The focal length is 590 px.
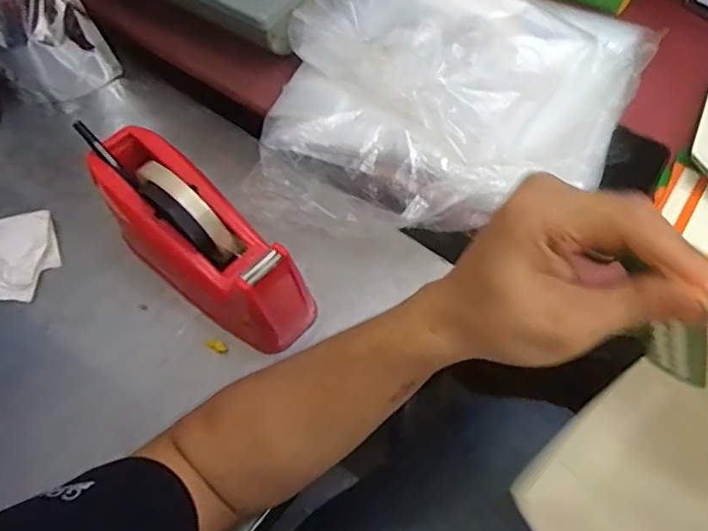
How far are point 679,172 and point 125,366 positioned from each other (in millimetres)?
526

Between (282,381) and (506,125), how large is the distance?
1.091 feet

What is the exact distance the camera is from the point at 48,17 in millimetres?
588

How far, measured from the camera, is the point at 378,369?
298 mm

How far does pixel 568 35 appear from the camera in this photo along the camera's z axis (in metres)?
0.598

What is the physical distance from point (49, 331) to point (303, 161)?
0.262 metres

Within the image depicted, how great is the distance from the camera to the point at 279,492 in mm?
370

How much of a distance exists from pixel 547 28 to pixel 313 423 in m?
0.489

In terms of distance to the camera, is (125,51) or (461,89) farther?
(125,51)

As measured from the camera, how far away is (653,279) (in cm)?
20.9

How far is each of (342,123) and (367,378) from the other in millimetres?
312

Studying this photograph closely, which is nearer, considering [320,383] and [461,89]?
[320,383]

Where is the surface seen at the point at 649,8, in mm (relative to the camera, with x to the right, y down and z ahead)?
(344, -299, 651)

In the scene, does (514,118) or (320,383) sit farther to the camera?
(514,118)

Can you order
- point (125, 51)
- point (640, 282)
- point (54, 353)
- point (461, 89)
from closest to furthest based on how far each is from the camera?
point (640, 282), point (54, 353), point (461, 89), point (125, 51)

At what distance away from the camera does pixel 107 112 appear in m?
0.684

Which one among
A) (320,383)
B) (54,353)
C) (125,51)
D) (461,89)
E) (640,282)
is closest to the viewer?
(640,282)

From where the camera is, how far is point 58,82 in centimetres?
63.8

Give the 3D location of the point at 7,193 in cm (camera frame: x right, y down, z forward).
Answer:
(-33.2, -7.0, 60.1)

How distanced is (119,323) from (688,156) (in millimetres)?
542

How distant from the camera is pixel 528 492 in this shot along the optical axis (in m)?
0.326

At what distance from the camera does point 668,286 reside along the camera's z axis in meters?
0.205

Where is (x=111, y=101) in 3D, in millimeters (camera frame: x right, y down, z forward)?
(-267, -183, 681)
